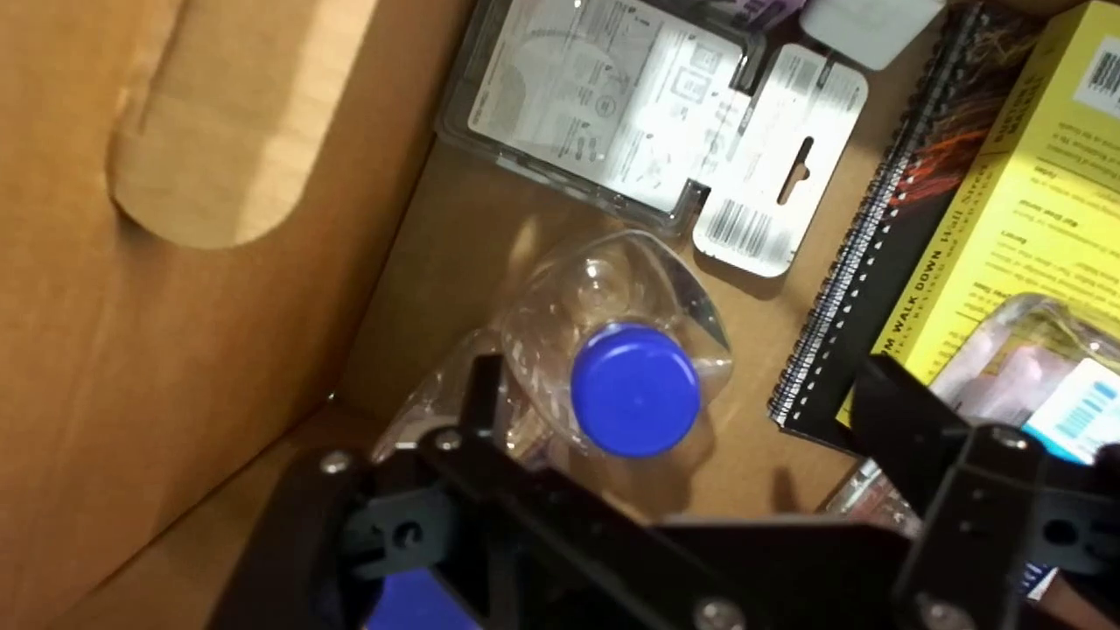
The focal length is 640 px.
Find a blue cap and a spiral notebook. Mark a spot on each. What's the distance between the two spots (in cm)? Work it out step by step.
Blue cap: at (635, 383), depth ≈ 15.4 cm
Spiral notebook: at (990, 33), depth ≈ 29.1 cm
Offset in the image plane ≈ 22.8 cm
Depth offset = 29.1 - 15.4 = 13.7 cm
Total distance = √(offset in the image plane² + depth offset²) = √(22.8² + 13.7²) = 26.6 cm
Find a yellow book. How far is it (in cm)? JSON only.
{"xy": [1028, 230], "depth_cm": 27.6}
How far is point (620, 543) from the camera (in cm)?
8.3
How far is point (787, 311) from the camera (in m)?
0.325
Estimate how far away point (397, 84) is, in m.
0.231
